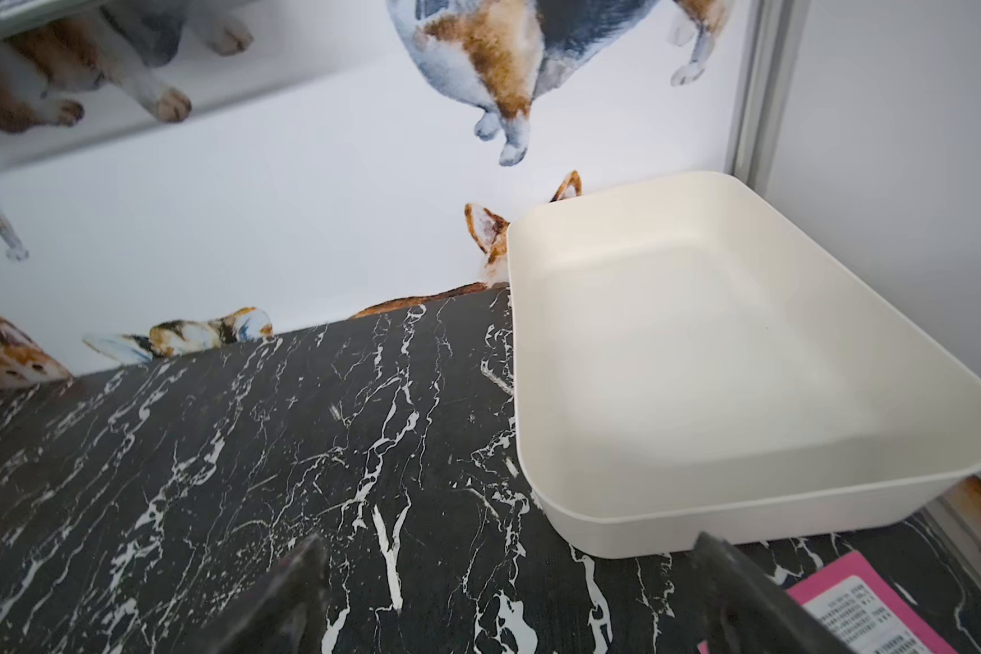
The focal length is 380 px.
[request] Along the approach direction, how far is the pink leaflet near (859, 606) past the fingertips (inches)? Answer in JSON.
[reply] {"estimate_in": 2.3}
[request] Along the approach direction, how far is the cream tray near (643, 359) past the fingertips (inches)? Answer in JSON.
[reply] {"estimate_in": 9.5}
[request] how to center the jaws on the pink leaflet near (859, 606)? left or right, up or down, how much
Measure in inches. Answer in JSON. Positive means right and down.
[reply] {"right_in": 7.2, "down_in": 4.6}
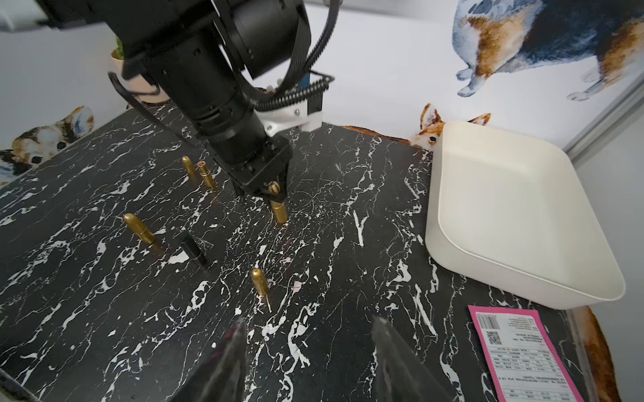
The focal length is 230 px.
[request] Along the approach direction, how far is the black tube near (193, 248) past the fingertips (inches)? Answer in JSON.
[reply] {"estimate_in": 8.8}
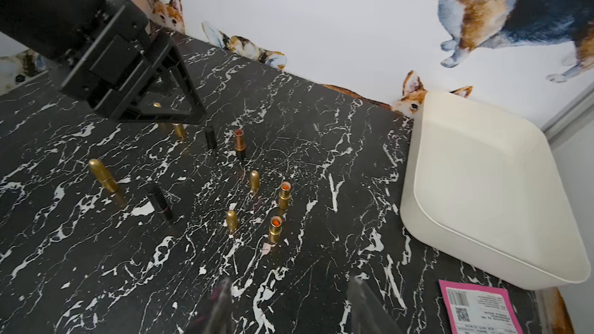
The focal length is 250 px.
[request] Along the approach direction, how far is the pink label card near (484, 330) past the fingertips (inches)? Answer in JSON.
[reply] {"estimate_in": 5.9}
